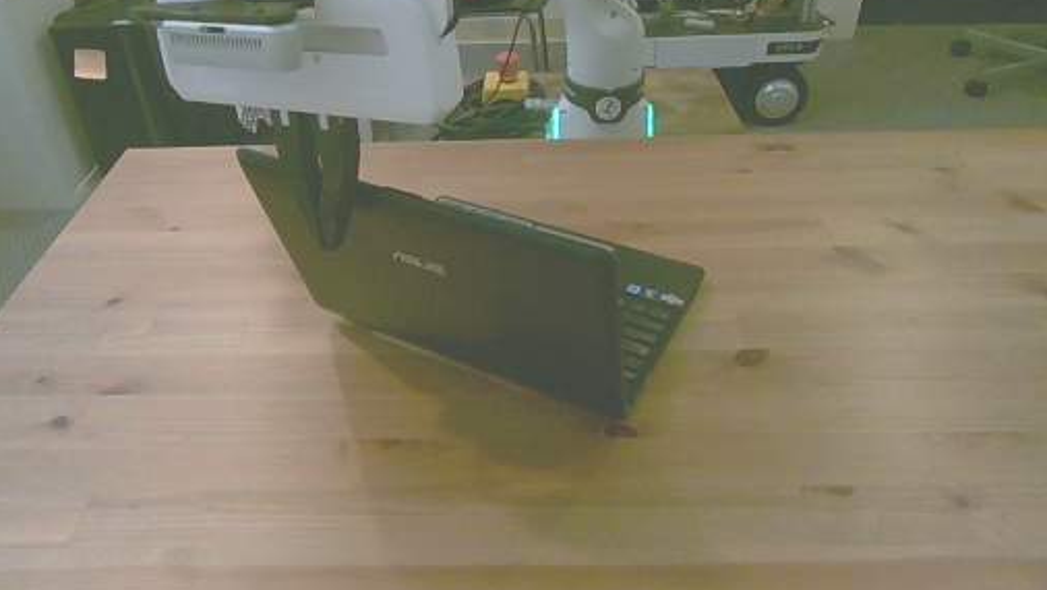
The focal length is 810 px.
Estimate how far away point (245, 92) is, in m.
0.490
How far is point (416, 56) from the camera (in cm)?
42.9
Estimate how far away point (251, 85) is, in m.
0.485
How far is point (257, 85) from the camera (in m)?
0.483
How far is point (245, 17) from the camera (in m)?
0.470
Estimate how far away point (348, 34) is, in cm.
44.5
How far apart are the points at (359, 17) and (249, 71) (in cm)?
8.9
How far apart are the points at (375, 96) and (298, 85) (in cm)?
5.2
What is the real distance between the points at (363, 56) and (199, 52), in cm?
11.9
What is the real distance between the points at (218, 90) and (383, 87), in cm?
12.1
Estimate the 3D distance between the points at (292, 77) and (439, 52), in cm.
9.6
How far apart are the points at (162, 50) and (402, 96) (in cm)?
16.9
